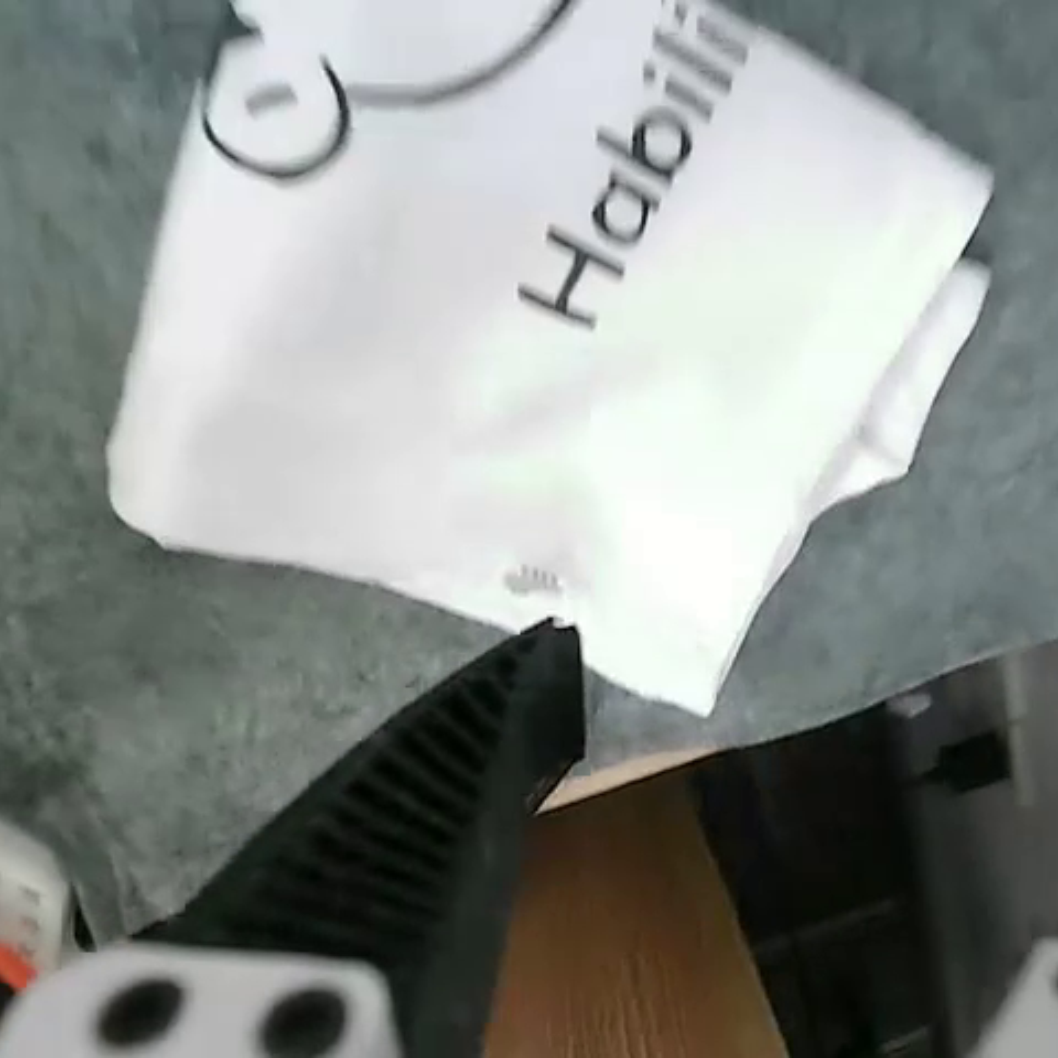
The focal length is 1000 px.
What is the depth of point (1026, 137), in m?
0.246
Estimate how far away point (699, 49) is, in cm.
20.9
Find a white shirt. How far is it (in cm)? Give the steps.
Location: (510, 331)
Endpoints: (169, 189), (922, 425)
Apparent size = √((922 - 169)² + (425 - 189)²) = 789 px
True size ≈ 17.7 cm
Distance from the camera = focal length · true size / apparent size = 1000 · 17.7 / 789 = 22.4 cm
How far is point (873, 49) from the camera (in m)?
0.233
